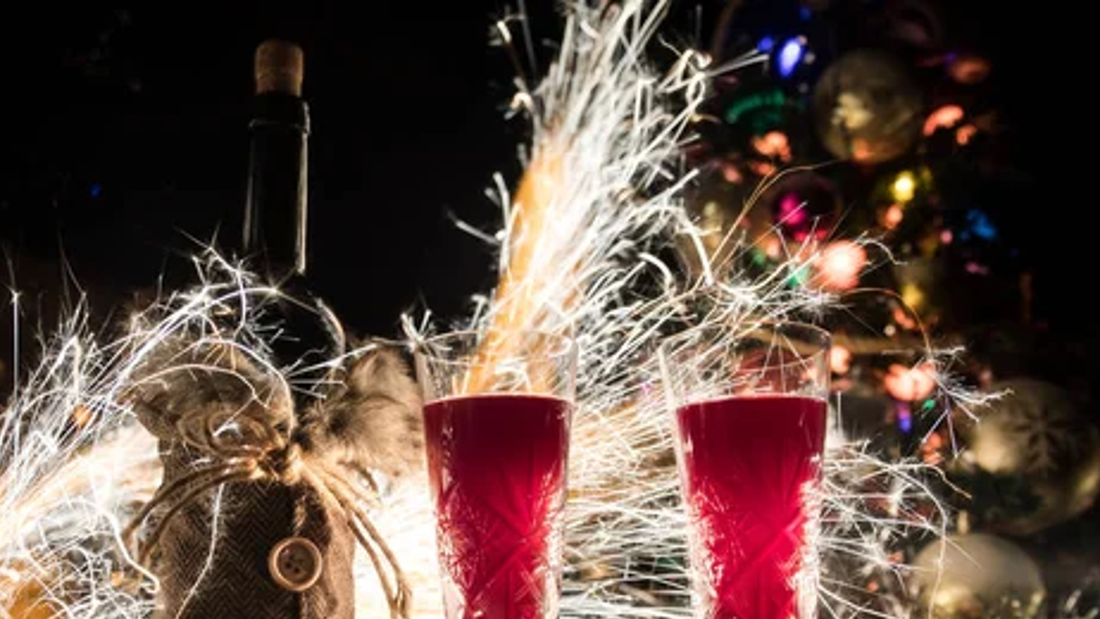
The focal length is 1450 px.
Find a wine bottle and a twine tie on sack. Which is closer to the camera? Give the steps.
Wine bottle: pixel (286, 227), depth ≈ 56.9 cm
Twine tie on sack: pixel (260, 463), depth ≈ 51.5 cm
Compare the depths: 51.5 < 56.9
Closer: twine tie on sack
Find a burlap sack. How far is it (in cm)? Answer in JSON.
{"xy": [263, 591], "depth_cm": 51.0}
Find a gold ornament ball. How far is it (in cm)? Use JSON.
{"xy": [1039, 451], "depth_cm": 74.6}
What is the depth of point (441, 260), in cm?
102.3
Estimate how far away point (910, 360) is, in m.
0.81
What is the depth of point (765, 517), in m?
0.51
